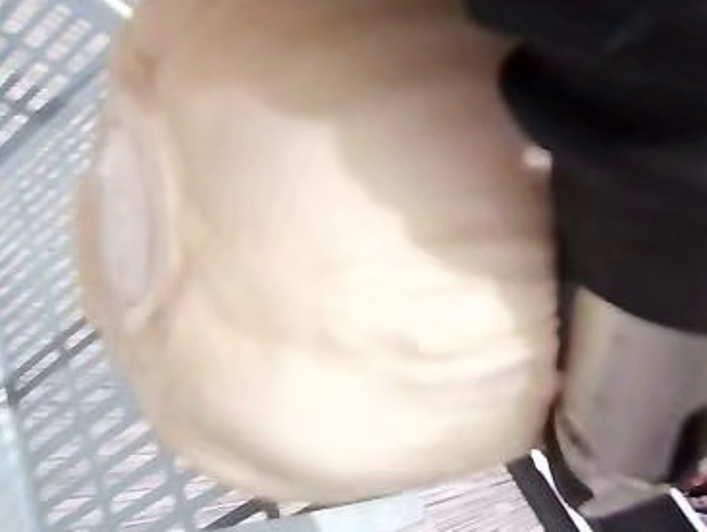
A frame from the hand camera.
point-to-point distance pixel (453, 266)–pixel (640, 490) (mm): 48
pixel (453, 266) camera depth (mm): 77
pixel (361, 450) distance to camera (mm): 85
range to pixel (330, 147) (mm): 73
